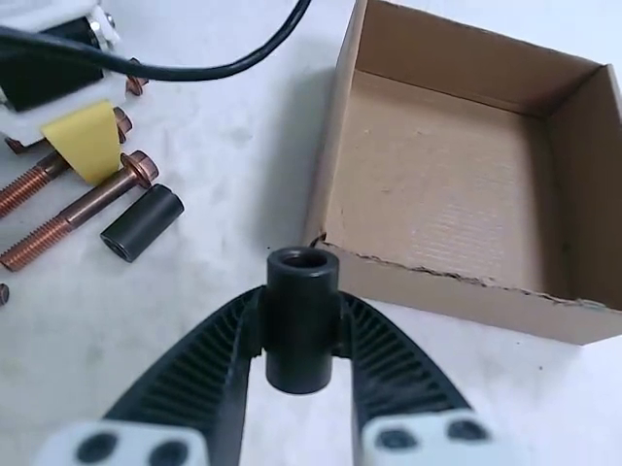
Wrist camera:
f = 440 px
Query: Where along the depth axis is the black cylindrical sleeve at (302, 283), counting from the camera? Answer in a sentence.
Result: In this image, the depth of the black cylindrical sleeve at (302, 283) is roughly 11.6cm.
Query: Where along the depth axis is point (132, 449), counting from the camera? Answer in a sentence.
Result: In this image, the depth of point (132, 449) is roughly 7.1cm.
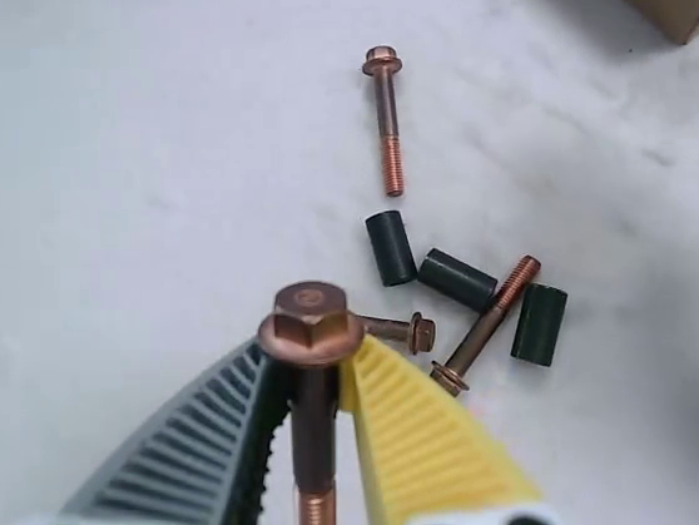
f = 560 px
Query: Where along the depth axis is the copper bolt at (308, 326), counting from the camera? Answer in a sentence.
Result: In this image, the depth of the copper bolt at (308, 326) is roughly 11.2cm.
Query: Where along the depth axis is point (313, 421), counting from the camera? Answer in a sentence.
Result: In this image, the depth of point (313, 421) is roughly 12.2cm.
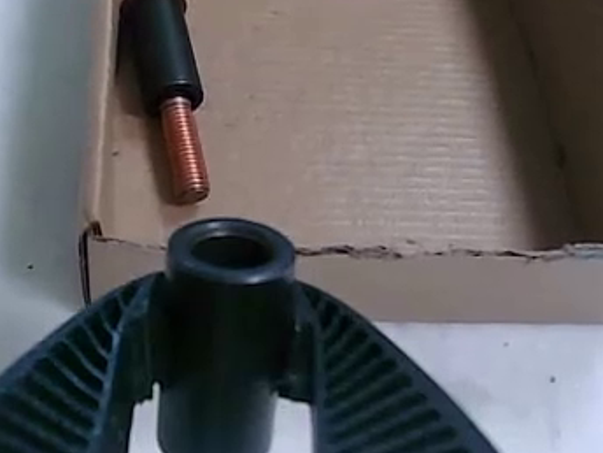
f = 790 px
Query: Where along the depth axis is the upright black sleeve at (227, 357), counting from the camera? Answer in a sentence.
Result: In this image, the depth of the upright black sleeve at (227, 357) is roughly 12.6cm.
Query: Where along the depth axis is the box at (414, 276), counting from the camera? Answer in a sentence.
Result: In this image, the depth of the box at (414, 276) is roughly 19.9cm.
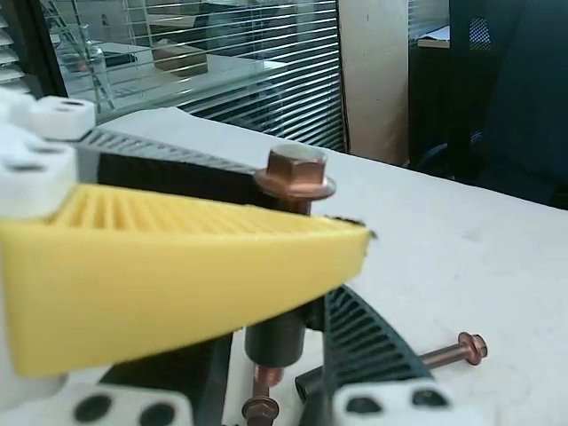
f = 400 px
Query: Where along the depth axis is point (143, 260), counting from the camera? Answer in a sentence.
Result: In this image, the depth of point (143, 260) is roughly 6.1cm.
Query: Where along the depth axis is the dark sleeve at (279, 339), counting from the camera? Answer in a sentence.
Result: In this image, the depth of the dark sleeve at (279, 339) is roughly 12.7cm.
